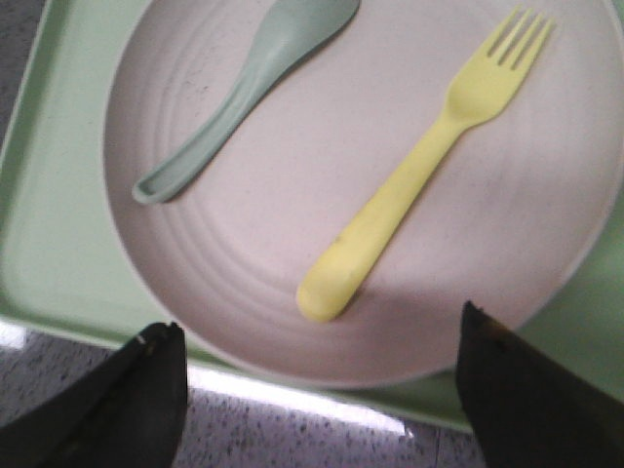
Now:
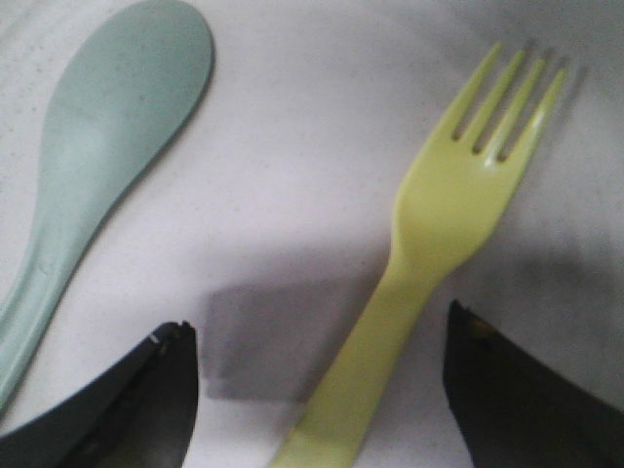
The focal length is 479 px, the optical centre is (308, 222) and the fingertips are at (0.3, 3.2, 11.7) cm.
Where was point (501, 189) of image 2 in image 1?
[511, 84]
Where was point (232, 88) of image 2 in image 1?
[366, 20]
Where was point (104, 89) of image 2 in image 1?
[303, 2]
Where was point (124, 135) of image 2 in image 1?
[307, 27]
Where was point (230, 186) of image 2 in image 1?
[352, 72]
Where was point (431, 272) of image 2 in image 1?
[462, 125]
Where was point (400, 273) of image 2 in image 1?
[443, 125]
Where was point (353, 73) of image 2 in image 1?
[436, 20]
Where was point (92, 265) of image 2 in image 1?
[262, 108]
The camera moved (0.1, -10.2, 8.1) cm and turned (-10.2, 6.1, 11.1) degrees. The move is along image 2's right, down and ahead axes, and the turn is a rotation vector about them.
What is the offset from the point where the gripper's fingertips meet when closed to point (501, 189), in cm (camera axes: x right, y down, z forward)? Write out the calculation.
Same point in image 1: (511, 84)
Lens distortion: small
With the camera's turn undone = (511, 84) rotated by (10.2, -6.1, -11.1) degrees = (427, -41)
Parallax in y = -41 - 189 = -230 px
Pixels from centre = -41 - 222 = -263 px
Depth = (focal length * move down - pixels from centre * move ahead) / parallax = (479 * (-10.2) - (-263) * 8.1) / (-230) = (-4885.8 - (-2130.3)) / (-230) = -2755.5 / (-230) = 12.0 cm
Right of the camera = (x - centre x) * depth / focal length = (501 - 308) * 12.0 / 479 = 4.8 cm
Down from the camera = (y - centre y) * depth / focal length = (189 - 222) * 12.0 / 479 = -0.8 cm
Offset = (right, down, depth) - fingertips = (4.8, -0.8, 12.0) - (0.3, 3.2, 11.7) = (4.5, -4.0, 0.3) cm
Between the fingers? no
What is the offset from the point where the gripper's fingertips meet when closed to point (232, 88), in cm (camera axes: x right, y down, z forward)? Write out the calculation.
Same point in image 1: (366, 20)
Lens distortion: small
With the camera's turn undone = (366, 20) rotated by (10.2, -6.1, -11.1) degrees = (266, -92)
Parallax in y = -92 - 88 = -180 px
Pixels from centre = -92 - 222 = -314 px
Depth = (focal length * move down - pixels from centre * move ahead) / parallax = (479 * (-10.2) - (-314) * 8.1) / (-180) = (-4885.8 - (-2543.4)) / (-180) = -2342.4 / (-180) = 13.0 cm
Right of the camera = (x - centre x) * depth / focal length = (232 - 308) * 13.0 / 479 = -2.1 cm
Down from the camera = (y - centre y) * depth / focal length = (88 - 222) * 13.0 / 479 = -3.6 cm
Offset = (right, down, depth) - fingertips = (-2.1, -3.6, 13.0) - (0.3, 3.2, 11.7) = (-2.4, -6.8, 1.3) cm
Between the fingers? no
